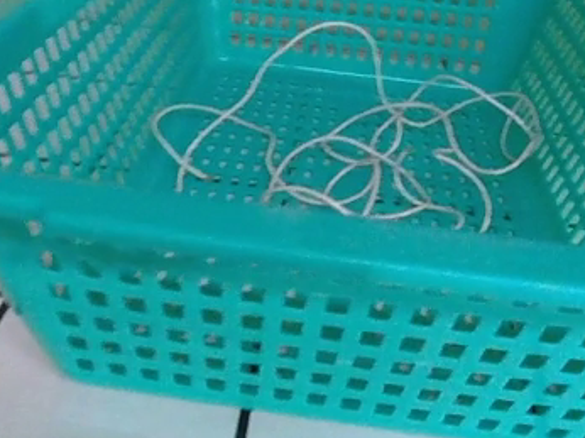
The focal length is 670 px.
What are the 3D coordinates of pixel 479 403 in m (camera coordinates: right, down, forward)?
(0.054, 0.054, 0.196)

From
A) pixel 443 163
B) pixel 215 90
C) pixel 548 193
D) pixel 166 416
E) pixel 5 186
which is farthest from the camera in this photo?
pixel 215 90

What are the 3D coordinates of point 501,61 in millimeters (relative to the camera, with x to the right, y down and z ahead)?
(132, -99, 429)

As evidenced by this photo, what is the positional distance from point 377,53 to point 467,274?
12.99 inches

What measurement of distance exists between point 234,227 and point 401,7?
13.22 inches

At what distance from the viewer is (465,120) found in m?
0.412

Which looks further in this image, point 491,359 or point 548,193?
point 548,193

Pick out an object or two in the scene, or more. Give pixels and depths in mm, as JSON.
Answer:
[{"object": "teal basket", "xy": [371, 327], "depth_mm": 171}]

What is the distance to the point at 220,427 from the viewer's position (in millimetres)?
219

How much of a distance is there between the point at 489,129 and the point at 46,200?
1.044 feet

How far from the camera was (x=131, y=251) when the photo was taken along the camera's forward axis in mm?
159

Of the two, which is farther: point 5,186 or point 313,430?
point 313,430

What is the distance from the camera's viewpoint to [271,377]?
0.199 m

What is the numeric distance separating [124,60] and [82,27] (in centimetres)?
4.1

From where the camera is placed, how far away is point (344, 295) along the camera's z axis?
0.525 feet

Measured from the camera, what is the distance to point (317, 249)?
133 millimetres

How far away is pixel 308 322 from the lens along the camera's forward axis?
17.2cm

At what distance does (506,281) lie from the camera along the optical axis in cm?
13.1
